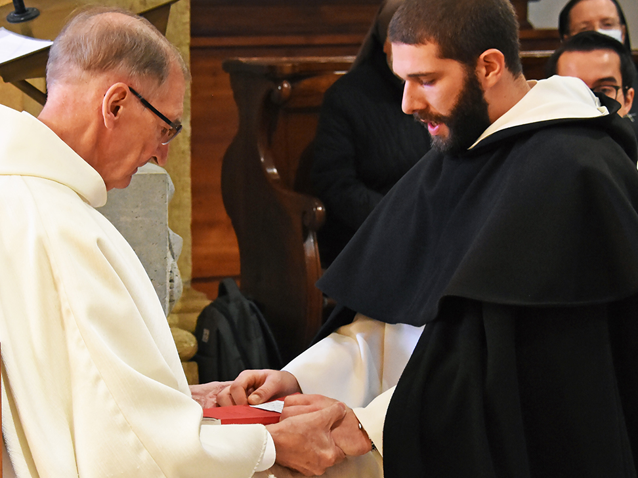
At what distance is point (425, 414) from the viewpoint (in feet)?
7.86

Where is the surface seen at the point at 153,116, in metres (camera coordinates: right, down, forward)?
(-0.31, -0.23, 2.25)

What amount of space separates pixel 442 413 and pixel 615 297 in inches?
16.6

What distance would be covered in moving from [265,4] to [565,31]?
7.98ft

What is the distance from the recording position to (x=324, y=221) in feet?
13.4

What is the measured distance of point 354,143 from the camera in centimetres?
428

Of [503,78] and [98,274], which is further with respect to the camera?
[503,78]

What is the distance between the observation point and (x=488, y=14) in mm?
2616

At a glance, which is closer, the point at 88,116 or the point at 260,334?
the point at 88,116

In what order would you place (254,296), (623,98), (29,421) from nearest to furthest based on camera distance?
(29,421)
(623,98)
(254,296)

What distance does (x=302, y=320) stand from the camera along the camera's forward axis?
4169mm

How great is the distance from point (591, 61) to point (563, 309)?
5.14ft

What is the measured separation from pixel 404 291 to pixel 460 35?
0.61 m

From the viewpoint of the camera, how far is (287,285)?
4.30 meters

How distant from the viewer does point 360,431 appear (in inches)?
94.8

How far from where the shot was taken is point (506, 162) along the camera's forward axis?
265 cm

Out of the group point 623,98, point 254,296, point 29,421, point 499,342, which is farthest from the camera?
point 254,296

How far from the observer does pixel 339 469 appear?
237 cm

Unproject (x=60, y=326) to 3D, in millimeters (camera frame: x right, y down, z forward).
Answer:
(-427, 145, 1963)

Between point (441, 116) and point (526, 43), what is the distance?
439 cm

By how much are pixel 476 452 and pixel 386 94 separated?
2.22m

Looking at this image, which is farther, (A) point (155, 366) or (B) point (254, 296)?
(B) point (254, 296)

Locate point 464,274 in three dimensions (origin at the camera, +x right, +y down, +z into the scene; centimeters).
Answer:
(29, 7, 243)
